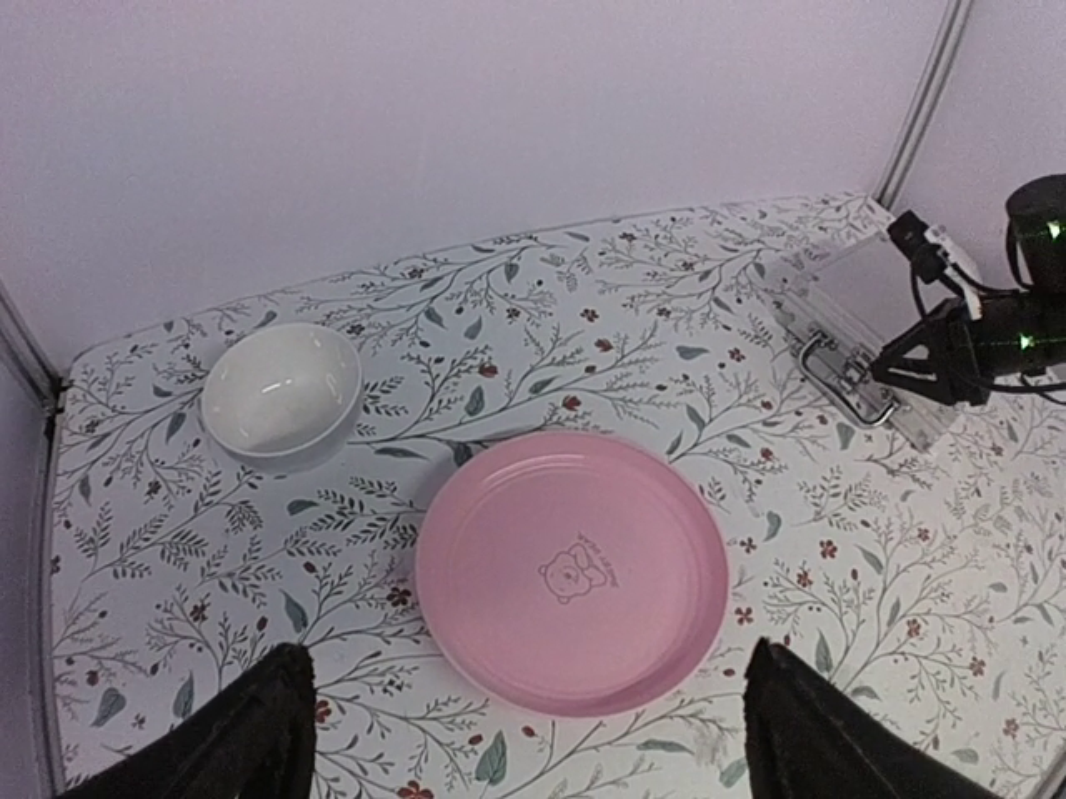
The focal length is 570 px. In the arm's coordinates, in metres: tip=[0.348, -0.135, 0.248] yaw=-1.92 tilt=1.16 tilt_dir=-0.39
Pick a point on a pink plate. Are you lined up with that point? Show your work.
Pink plate: at (572, 573)
Where the gripper would land if lowered straight down: (495, 760)
Offset right in the picture ≈ 0.047 m
Offset up in the picture ≈ 0.120 m
Picture right, in the arm's axes = (cos(yaw), sin(yaw)) = (cos(-1.92), sin(-1.92)) = (-0.342, -0.940)
Picture up, in the arm's axes = (-sin(yaw), cos(yaw)) = (0.940, -0.342)
Move = offset right × picture right + offset up × picture up = 0.047 × (-0.342, -0.940) + 0.120 × (0.940, -0.342) = (0.097, -0.085) m
Goal = tip + move = (0.348, -0.135) + (0.097, -0.085) = (0.445, -0.220) m
Length of the move = √(0.097² + (-0.085)²) = 0.129 m
Lined up (within 0.02 m)? 0.129 ≥ 0.02, so no
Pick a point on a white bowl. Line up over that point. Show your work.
White bowl: at (278, 403)
Where the gripper would land if lowered straight down: (495, 760)
Offset right in the picture ≈ -0.170 m
Offset up in the picture ≈ 0.231 m
Picture right, in the arm's axes = (cos(yaw), sin(yaw)) = (cos(-1.92), sin(-1.92)) = (-0.342, -0.940)
Picture up, in the arm's axes = (-sin(yaw), cos(yaw)) = (0.940, -0.342)
Move = offset right × picture right + offset up × picture up = -0.170 × (-0.342, -0.940) + 0.231 × (0.940, -0.342) = (0.275, 0.081) m
Goal = tip + move = (0.348, -0.135) + (0.275, 0.081) = (0.623, -0.054) m
Length of the move = √(0.275² + 0.081²) = 0.287 m
Lined up before the move (within 0.02 m)? 0.287 ≥ 0.02, so no
